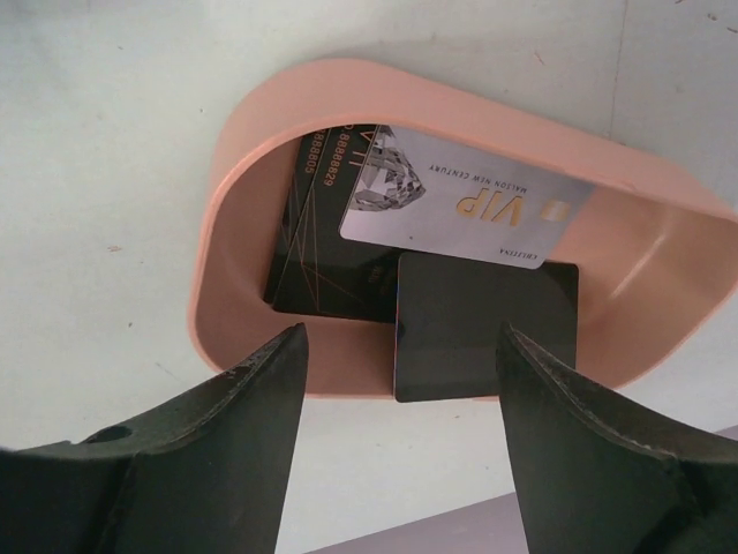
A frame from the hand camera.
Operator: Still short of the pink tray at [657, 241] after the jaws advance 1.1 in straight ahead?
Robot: yes
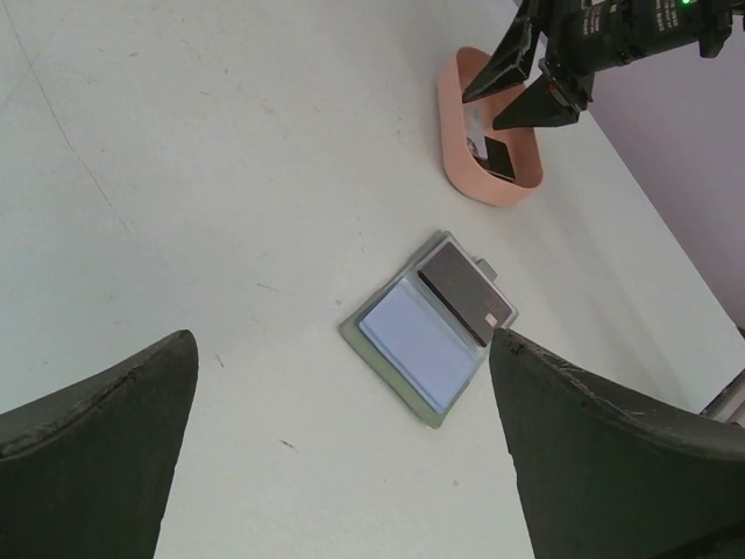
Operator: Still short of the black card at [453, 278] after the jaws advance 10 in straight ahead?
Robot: no
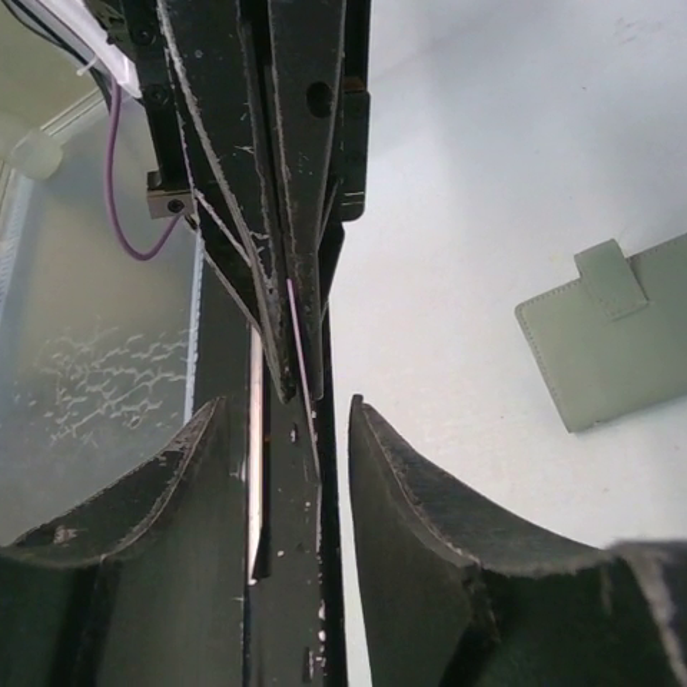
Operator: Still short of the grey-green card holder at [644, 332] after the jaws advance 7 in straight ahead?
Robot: no
